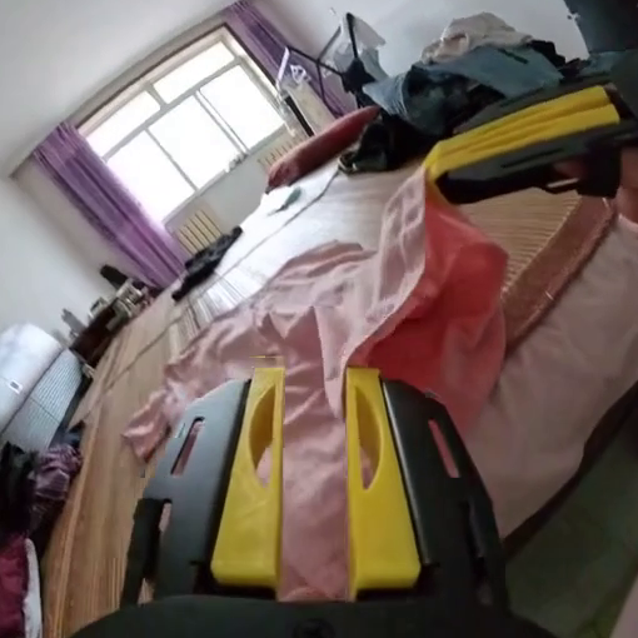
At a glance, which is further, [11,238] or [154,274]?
[154,274]

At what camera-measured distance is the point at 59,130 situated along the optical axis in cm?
416.5

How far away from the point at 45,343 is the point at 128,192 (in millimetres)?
3184

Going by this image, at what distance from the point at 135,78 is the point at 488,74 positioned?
564.7 centimetres

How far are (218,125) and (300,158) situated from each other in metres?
3.950

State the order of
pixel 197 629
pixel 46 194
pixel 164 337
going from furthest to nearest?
pixel 46 194
pixel 164 337
pixel 197 629

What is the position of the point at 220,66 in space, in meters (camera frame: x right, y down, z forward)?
(-1.558, -4.195, 4.966)

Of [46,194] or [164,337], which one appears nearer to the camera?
[164,337]

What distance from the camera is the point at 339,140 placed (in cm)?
219.9

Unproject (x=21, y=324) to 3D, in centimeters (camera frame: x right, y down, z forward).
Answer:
(-239.8, -4.4, 227.2)

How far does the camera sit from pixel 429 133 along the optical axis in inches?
44.89

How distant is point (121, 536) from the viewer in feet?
1.871

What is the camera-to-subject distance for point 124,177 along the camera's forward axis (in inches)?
191.14

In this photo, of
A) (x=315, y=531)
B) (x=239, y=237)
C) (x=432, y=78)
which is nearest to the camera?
(x=315, y=531)

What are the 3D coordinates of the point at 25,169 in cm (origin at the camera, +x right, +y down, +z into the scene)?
(-443.9, -248.5, 411.8)

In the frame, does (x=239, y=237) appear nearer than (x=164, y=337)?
No

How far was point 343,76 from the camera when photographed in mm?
3535

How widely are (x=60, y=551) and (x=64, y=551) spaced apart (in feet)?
0.101

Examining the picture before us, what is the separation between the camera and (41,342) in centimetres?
233.0

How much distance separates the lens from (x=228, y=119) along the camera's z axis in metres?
5.219

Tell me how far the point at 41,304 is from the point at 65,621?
334.6 cm

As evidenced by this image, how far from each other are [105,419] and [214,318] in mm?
618

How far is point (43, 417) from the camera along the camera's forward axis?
173.4 cm
